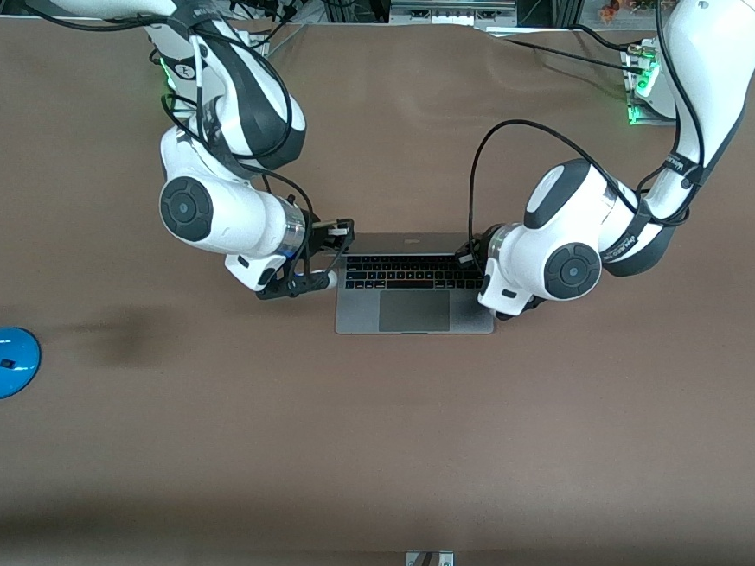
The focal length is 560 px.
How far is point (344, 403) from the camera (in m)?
1.05
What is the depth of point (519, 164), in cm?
121.3
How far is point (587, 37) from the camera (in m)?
1.32
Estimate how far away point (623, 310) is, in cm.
110.8
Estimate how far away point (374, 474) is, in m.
1.01
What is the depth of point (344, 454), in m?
1.02
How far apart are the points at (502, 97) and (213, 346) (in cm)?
80.4
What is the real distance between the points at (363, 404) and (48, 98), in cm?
100.6
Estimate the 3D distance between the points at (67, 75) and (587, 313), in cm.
127.8
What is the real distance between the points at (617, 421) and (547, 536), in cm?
24.3
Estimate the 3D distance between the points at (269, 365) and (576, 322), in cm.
59.7
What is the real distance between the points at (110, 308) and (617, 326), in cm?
99.5
